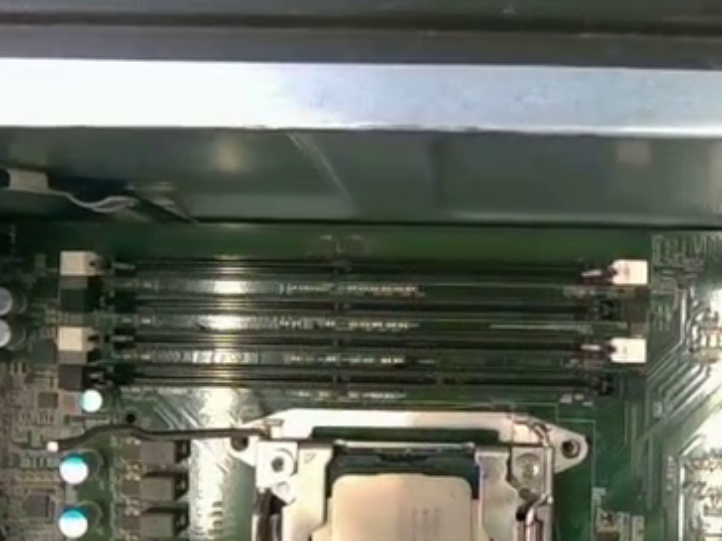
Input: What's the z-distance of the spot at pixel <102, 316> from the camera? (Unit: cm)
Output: 22.4 cm
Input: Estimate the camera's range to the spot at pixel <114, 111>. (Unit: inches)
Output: 3.2 in
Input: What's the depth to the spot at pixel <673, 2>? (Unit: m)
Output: 0.074 m
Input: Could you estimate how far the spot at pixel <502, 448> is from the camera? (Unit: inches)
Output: 8.5 in
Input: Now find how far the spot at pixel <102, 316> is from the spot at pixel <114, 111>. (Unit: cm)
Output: 15.4 cm
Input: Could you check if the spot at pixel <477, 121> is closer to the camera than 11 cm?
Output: Yes
